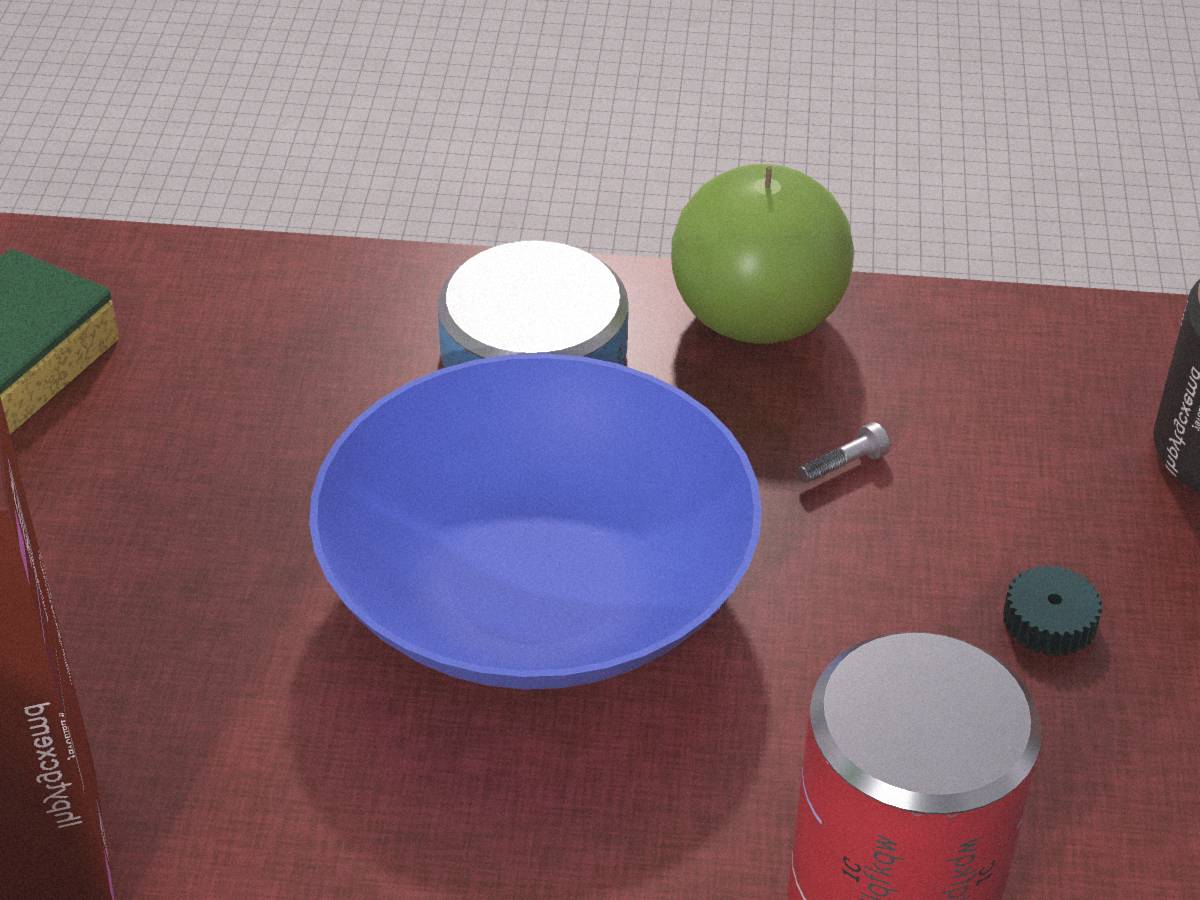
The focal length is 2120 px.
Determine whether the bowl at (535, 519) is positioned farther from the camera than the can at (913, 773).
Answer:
Yes
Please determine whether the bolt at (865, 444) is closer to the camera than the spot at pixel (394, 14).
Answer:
Yes
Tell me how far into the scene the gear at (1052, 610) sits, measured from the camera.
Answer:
About 33.0 inches.
